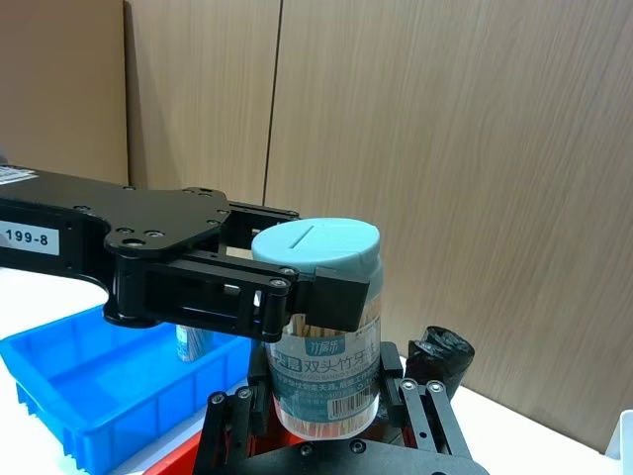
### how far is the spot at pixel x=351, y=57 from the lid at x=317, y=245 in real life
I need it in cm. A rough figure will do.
Approx. 49 centimeters.

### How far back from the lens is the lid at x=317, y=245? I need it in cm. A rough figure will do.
Approx. 13 centimeters.

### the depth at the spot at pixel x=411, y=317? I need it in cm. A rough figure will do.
Approx. 58 centimeters.

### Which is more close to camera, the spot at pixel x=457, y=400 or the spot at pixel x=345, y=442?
The spot at pixel x=345, y=442.

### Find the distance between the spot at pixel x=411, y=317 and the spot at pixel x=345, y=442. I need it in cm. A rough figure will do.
Approx. 49 centimeters.

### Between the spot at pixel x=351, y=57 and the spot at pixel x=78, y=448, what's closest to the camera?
The spot at pixel x=78, y=448.

